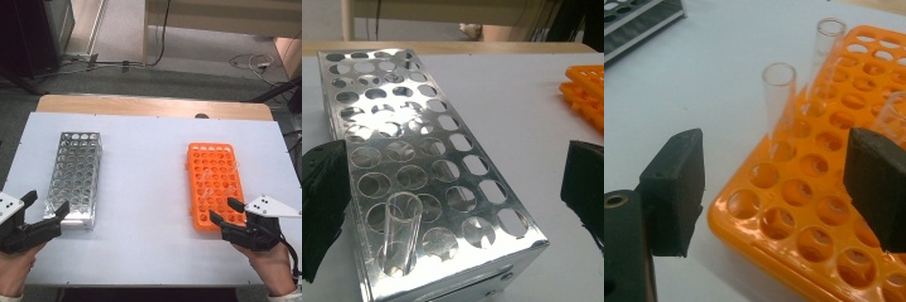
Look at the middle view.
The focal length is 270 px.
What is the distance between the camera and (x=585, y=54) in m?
0.62

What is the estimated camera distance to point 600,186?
0.09 meters

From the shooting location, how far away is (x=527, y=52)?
61.6 centimetres

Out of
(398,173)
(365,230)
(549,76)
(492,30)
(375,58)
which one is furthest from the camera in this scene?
(492,30)

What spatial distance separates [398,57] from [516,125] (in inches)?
7.01

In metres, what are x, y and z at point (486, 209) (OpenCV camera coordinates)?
(0.020, 0.035, 0.166)

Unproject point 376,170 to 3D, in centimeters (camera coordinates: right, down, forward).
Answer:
(-4.8, 1.2, 16.7)

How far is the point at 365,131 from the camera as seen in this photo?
0.19 m

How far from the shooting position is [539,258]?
0.23m

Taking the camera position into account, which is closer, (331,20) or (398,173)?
(398,173)

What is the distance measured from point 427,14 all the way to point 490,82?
1247 millimetres

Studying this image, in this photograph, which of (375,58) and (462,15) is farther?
(462,15)

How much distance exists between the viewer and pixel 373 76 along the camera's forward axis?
0.807ft

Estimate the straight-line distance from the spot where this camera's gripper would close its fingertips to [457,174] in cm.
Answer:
6.7

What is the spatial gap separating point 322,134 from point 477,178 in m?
0.19

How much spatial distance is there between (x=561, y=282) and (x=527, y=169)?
4.83 inches

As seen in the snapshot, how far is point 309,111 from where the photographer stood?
30.1 cm

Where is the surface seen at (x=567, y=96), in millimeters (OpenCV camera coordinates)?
(173, -83, 430)

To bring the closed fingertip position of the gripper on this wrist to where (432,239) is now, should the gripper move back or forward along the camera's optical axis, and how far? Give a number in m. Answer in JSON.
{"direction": "forward", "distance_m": 0.029}

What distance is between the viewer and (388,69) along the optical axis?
0.854ft

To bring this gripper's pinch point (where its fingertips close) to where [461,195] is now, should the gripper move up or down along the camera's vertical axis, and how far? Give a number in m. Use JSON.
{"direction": "down", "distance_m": 0.020}

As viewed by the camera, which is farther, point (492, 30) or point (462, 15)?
point (492, 30)

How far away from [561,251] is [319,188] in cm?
22.9

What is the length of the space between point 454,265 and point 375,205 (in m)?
0.05

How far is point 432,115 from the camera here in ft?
0.73

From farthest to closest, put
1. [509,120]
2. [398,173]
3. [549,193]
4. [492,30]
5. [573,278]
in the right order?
[492,30], [509,120], [549,193], [573,278], [398,173]

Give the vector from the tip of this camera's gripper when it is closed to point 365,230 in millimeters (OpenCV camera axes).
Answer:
(-44, 34, 23)
